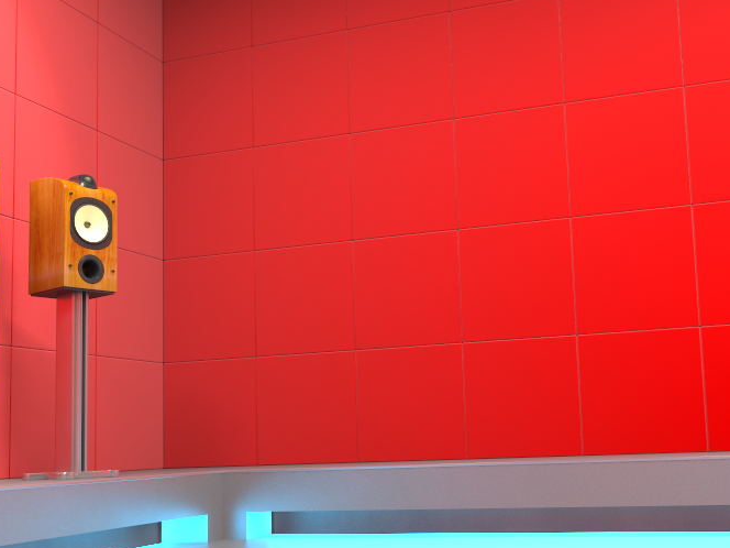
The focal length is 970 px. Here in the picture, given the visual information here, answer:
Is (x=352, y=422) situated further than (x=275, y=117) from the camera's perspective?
No

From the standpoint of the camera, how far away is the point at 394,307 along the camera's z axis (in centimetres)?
434

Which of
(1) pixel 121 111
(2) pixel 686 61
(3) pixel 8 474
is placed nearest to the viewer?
(3) pixel 8 474

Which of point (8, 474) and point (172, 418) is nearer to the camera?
point (8, 474)

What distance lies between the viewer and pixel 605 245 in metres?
4.01

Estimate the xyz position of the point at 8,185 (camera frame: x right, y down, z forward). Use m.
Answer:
(-1.38, -0.34, 3.92)

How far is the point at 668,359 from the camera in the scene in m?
3.84

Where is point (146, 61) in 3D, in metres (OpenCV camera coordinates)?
(-1.05, -1.02, 4.88)

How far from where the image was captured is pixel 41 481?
125 inches

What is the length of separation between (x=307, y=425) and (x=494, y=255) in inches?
44.9

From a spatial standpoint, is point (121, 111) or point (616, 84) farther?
point (121, 111)

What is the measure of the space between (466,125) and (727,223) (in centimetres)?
121

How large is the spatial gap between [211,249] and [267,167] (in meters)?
0.47

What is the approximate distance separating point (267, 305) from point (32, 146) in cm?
121

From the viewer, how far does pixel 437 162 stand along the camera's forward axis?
4.36 metres

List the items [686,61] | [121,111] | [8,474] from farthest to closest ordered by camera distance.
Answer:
[121,111], [686,61], [8,474]

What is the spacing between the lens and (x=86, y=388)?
3.42 meters

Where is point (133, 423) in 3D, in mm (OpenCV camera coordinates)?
(-1046, 678, 4490)

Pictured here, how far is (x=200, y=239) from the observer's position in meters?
4.78

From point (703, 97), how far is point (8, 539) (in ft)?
9.95

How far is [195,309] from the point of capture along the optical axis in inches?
186

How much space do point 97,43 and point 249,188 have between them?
0.92m

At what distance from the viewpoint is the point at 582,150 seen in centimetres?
411
